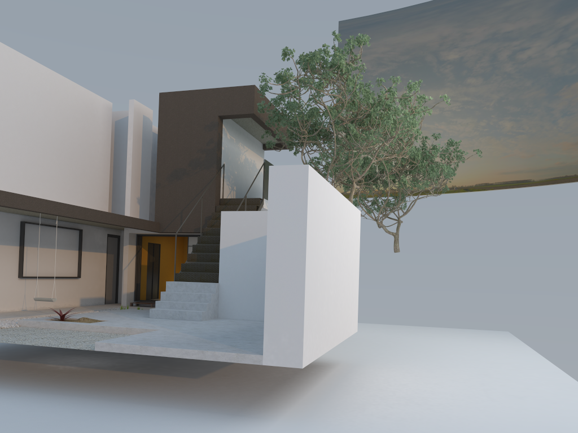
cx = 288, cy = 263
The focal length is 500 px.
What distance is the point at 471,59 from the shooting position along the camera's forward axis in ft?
70.7

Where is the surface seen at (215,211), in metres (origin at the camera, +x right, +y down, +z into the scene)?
(-1.90, -1.34, 12.87)

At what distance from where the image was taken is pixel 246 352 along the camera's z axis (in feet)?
19.9

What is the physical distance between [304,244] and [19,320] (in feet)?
19.7

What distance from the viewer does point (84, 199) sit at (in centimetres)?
1331

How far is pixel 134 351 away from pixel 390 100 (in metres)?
7.25

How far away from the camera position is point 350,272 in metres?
8.76

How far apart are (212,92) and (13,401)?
9208mm

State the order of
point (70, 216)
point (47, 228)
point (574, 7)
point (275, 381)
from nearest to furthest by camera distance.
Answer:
point (275, 381) < point (70, 216) < point (47, 228) < point (574, 7)

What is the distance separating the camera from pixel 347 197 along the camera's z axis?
79.6 ft

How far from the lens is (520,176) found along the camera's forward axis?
20105mm

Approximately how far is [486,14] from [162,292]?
1914cm

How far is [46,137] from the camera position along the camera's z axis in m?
12.0

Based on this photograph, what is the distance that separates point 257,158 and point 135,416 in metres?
11.2

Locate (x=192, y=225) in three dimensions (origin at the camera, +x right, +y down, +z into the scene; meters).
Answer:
(-2.51, -1.00, 13.00)

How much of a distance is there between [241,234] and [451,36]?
17.2 metres

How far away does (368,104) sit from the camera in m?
11.5

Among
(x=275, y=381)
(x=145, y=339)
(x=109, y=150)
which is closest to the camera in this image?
(x=145, y=339)

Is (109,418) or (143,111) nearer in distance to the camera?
(109,418)

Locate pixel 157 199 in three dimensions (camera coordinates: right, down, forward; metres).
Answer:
(-3.52, -1.72, 13.32)

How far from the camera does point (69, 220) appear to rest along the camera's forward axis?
12.3m

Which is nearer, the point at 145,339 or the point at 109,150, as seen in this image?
the point at 145,339

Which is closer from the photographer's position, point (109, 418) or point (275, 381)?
point (109, 418)
